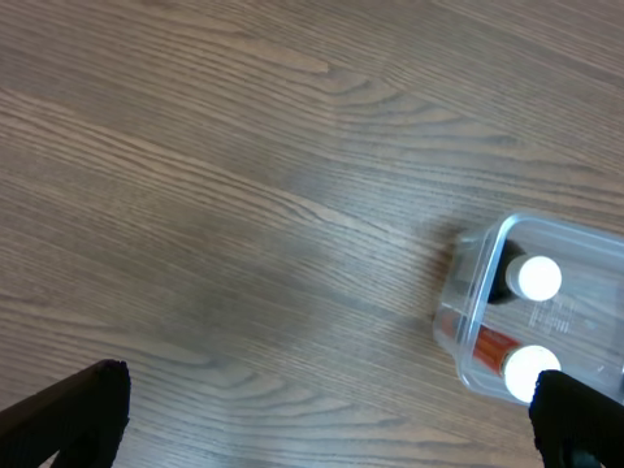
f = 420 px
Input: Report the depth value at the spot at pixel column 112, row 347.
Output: 14.7 in
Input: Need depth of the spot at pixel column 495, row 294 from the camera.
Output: 12.7 in
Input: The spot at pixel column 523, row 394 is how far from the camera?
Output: 10.0 in
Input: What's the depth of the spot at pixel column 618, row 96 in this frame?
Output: 15.4 in
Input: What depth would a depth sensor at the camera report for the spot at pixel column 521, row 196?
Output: 15.3 in
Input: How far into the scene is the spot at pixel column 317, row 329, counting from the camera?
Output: 15.0 in
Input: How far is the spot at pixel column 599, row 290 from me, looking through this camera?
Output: 15.4 in
